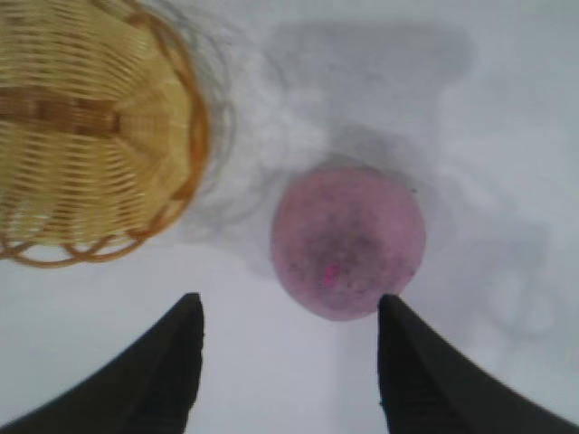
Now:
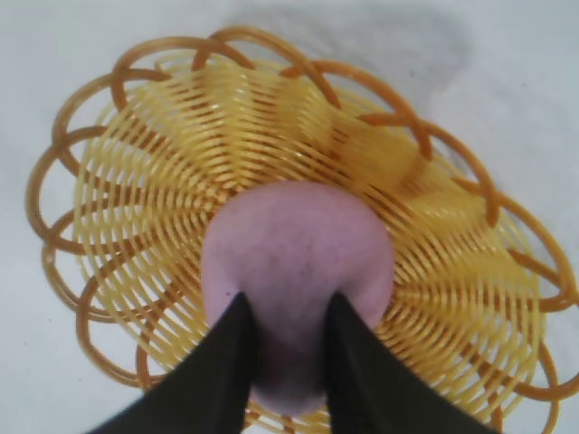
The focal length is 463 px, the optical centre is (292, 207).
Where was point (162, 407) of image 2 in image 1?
on the gripper
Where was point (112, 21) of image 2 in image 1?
out of view
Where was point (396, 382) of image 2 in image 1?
on the gripper
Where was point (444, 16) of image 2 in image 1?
out of view
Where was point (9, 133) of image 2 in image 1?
out of view
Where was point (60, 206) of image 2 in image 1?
out of view
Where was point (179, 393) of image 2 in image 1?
on the gripper
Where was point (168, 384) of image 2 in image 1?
on the gripper
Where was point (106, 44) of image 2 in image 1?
out of view
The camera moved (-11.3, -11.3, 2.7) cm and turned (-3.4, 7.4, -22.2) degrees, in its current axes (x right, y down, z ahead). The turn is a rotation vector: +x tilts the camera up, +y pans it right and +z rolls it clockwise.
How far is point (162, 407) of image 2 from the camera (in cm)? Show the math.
In image 1: it moves with the camera, so can't triangulate
Depth by eye: about 7.1 cm
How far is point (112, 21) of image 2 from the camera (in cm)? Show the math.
In image 1: out of view, so can't triangulate
Depth by eye: about 18.4 cm
